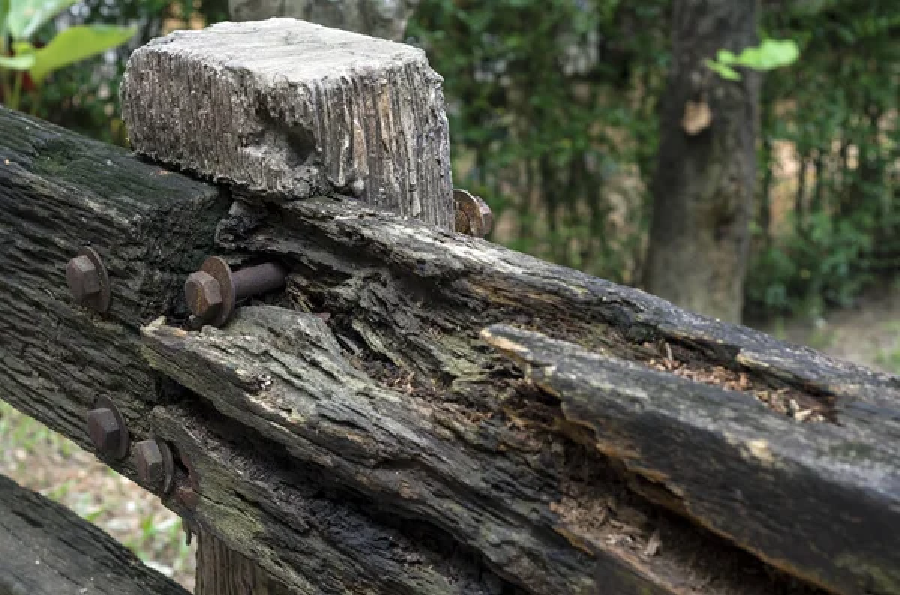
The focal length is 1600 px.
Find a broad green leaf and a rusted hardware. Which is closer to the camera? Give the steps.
Broad green leaf: pixel (77, 47), depth ≈ 192.0 cm
Rusted hardware: pixel (228, 287), depth ≈ 83.7 cm
Depths: 83.7 < 192.0
Answer: rusted hardware
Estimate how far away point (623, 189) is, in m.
2.55
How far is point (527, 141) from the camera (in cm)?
237.0
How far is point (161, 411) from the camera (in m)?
0.87
